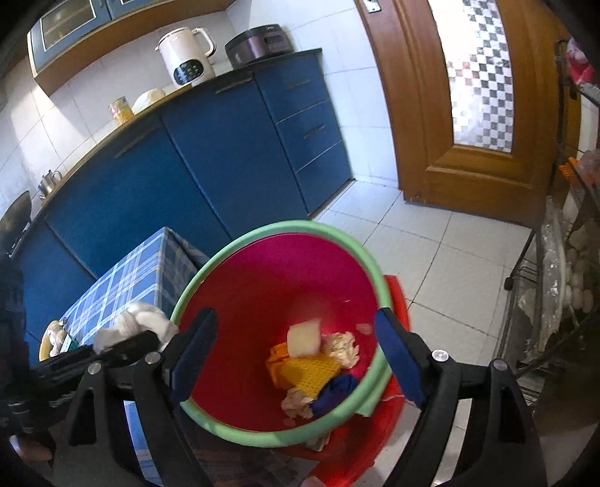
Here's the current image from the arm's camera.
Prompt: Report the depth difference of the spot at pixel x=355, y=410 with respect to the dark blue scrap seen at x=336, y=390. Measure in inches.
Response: -6.6 inches

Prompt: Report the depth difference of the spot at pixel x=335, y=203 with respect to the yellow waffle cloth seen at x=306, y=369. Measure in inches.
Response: 34.1 inches

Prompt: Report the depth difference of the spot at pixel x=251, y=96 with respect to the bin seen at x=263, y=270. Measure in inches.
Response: 14.7 inches

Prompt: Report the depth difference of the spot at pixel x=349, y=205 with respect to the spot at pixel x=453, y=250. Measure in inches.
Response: 15.6 inches

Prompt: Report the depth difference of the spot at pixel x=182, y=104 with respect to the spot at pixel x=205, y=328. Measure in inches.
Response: 17.7 inches

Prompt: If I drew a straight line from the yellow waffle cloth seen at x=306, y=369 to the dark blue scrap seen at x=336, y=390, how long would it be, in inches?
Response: 2.4 inches

